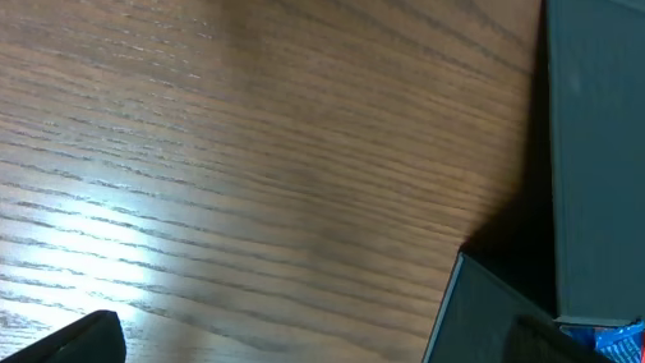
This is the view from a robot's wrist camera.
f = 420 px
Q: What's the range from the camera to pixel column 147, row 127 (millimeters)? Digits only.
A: 201
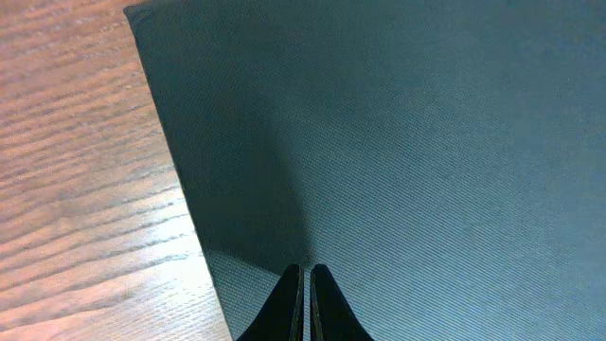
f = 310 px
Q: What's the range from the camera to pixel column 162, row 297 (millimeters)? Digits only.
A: 217
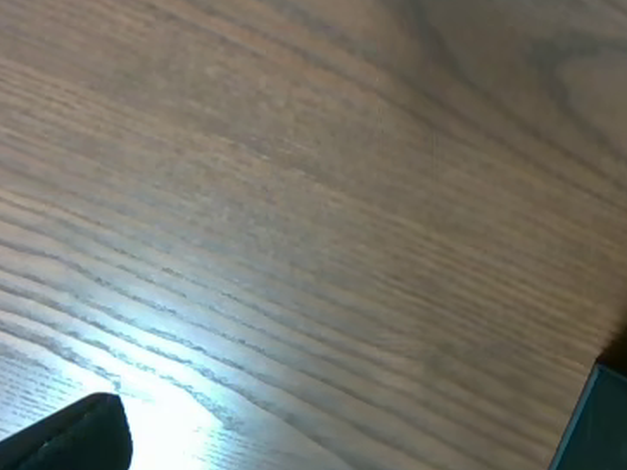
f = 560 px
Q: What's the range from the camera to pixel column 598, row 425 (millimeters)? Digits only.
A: 294
